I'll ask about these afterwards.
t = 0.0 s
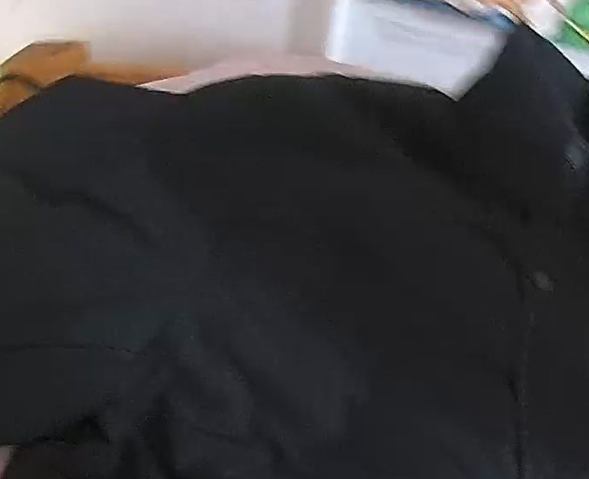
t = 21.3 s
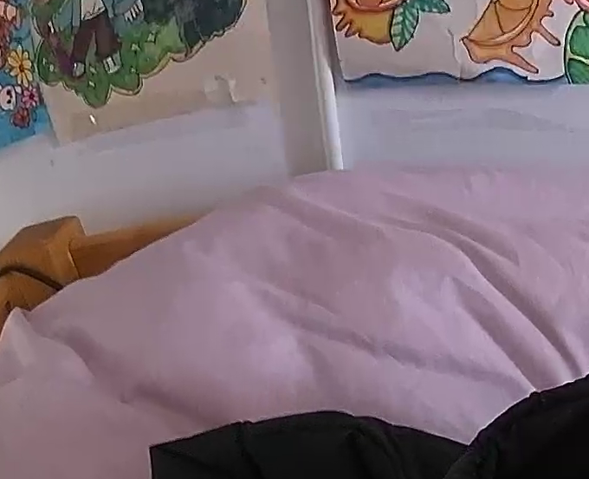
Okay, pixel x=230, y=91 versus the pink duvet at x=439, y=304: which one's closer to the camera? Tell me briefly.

Going with the pink duvet at x=439, y=304.

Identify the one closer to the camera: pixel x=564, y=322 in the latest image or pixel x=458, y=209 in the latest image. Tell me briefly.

It looks like pixel x=564, y=322 in the latest image is nearer.

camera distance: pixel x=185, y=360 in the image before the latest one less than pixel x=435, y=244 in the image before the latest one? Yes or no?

yes

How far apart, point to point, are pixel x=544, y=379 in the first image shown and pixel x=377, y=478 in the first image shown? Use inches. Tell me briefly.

I get 4.8 inches.

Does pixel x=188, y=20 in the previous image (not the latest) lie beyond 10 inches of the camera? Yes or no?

yes

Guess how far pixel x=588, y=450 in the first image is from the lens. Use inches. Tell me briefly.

Estimated at 9.1 inches.

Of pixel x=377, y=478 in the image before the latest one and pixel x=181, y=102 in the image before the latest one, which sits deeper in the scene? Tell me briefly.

I'd go with pixel x=181, y=102 in the image before the latest one.

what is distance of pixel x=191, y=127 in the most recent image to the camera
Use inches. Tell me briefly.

Somewhere near 20.4 inches.

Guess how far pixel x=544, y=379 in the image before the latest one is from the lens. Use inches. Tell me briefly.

Looks like 10.3 inches.

